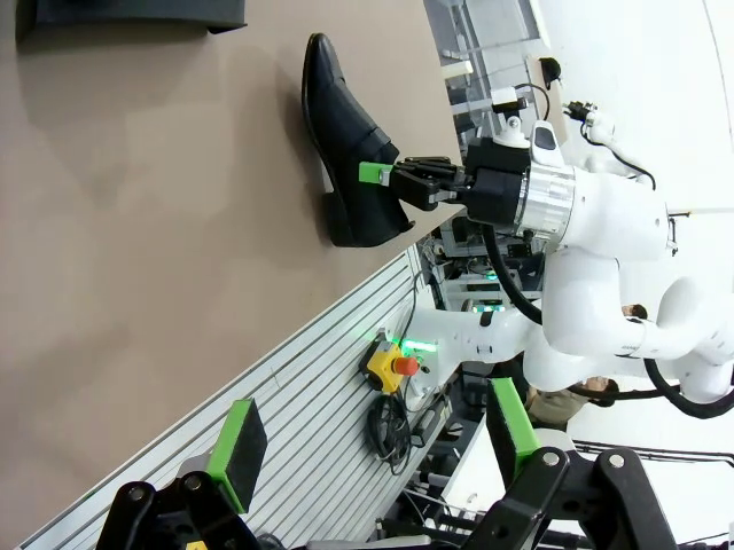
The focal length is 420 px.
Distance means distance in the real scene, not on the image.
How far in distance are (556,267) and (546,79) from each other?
2.450m

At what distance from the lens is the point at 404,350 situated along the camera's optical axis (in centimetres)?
92.2

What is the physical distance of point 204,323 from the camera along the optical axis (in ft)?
1.274

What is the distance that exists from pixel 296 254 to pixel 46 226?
0.294m

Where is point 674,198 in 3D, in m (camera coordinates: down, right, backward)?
(-0.770, 2.831, -3.079)

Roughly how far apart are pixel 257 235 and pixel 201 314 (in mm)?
111

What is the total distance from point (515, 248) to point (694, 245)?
2.130m

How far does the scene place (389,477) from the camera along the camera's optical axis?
2.998 ft

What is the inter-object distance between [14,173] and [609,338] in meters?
0.611

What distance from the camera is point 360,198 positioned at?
0.484m

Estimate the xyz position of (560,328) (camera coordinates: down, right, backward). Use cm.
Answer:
(5.4, 22.6, -45.6)

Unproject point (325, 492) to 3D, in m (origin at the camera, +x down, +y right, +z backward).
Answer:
(0.406, -0.084, -0.735)

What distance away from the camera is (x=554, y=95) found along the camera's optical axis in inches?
97.87

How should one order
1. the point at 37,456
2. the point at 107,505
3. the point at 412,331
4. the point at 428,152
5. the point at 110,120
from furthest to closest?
the point at 412,331
the point at 428,152
the point at 107,505
the point at 110,120
the point at 37,456

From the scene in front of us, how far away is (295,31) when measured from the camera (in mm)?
487

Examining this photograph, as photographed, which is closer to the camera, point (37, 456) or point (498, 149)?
point (37, 456)

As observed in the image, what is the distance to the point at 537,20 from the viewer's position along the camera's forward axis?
9.226 ft

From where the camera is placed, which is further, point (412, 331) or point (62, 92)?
point (412, 331)

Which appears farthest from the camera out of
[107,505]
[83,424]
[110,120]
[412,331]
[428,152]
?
[412,331]

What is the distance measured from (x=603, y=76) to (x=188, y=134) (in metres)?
3.944

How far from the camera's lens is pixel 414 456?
0.988 m

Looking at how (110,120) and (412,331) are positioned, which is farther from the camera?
(412,331)

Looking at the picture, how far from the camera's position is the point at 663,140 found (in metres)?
2.955
